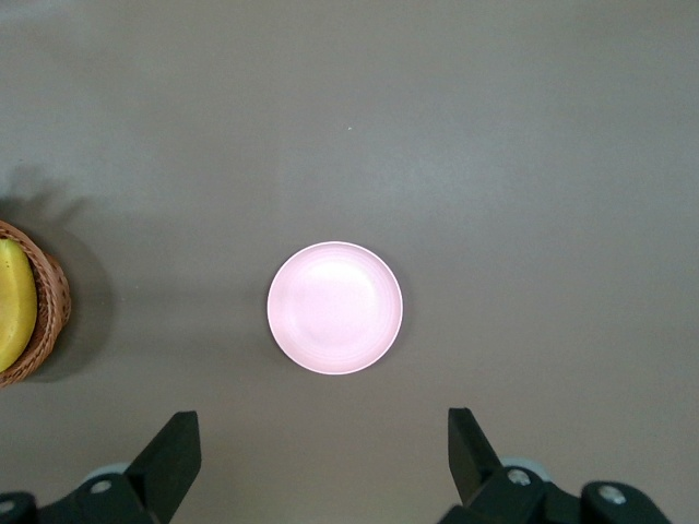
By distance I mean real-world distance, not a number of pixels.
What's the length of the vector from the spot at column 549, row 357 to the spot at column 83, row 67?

~81.8 cm

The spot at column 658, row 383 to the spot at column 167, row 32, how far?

Around 91.2 cm.

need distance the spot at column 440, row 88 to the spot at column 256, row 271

It comes to 38.1 cm.

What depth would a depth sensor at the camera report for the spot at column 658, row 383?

65.8 cm from the camera.

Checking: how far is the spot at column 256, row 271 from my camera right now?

It's about 63.4 cm away.

